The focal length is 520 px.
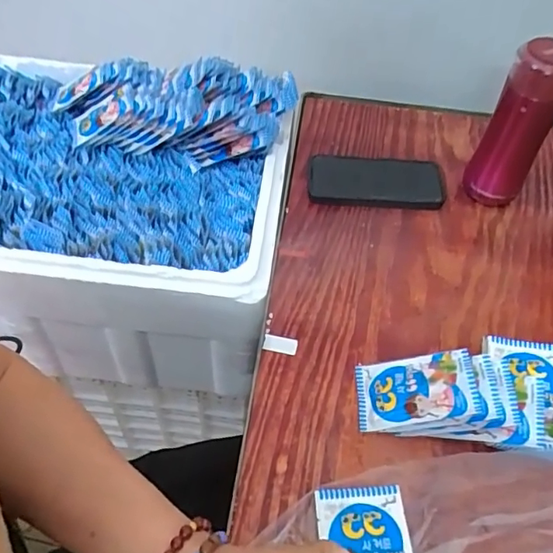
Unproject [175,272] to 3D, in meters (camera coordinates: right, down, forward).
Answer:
(-0.104, -0.004, 0.530)

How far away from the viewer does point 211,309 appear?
0.537 meters

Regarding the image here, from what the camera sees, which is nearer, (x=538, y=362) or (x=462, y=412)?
(x=462, y=412)

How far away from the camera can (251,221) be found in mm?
603

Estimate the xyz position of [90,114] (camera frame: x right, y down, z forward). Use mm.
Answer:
(-263, -229, 727)

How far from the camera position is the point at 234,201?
24.78 inches

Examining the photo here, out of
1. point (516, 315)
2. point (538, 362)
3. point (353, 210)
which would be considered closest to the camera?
point (538, 362)

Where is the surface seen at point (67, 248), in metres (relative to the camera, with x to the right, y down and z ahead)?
(-0.236, -0.032, 0.581)

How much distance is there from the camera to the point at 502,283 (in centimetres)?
56.3

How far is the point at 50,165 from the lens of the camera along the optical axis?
0.676m

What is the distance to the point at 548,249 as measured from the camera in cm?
59.3

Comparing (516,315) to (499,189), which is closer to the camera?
(516,315)

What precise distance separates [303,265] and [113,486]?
12.51 inches

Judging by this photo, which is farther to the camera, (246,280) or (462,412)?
(246,280)

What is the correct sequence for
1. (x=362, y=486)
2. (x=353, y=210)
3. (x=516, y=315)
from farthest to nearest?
1. (x=353, y=210)
2. (x=516, y=315)
3. (x=362, y=486)

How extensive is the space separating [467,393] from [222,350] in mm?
275

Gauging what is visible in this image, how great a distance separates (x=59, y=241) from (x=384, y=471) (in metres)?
0.425

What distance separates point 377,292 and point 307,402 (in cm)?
14.6

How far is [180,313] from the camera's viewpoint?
1.796 feet

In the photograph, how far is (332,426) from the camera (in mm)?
459

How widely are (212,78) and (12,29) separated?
2.074 ft

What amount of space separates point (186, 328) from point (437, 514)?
0.307 metres

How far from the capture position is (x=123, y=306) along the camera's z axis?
550 mm
